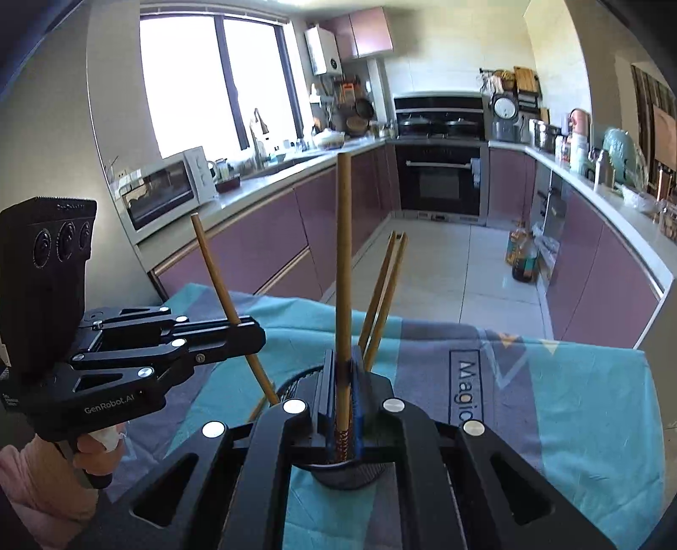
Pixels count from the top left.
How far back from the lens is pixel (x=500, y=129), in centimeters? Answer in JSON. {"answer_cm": 146.8}
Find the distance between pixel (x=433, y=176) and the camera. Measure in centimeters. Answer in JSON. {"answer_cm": 193.5}
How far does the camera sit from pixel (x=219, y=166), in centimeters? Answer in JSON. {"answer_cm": 119.5}
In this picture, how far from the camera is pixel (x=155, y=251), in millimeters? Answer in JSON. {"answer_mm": 567}
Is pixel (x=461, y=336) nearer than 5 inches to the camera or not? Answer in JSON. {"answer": false}
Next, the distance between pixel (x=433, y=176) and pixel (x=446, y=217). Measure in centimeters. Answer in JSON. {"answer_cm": 39.1}
